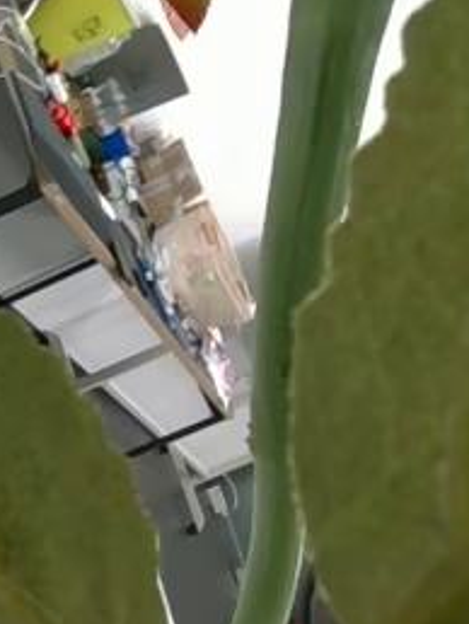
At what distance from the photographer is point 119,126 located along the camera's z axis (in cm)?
253.5

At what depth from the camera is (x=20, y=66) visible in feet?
6.416

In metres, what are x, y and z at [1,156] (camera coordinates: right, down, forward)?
(-0.681, -0.449, 2.818)

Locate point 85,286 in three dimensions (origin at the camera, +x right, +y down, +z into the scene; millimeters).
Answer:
(-574, -93, 3682)

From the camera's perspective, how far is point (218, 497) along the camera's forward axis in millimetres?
5362

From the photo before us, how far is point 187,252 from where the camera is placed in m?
2.815

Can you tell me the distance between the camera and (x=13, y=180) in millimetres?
2926

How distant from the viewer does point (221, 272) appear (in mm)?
2893

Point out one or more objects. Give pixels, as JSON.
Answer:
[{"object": "stem", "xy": [279, 405]}]

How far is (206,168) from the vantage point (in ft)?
10.775

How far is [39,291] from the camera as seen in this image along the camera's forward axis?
362.7cm
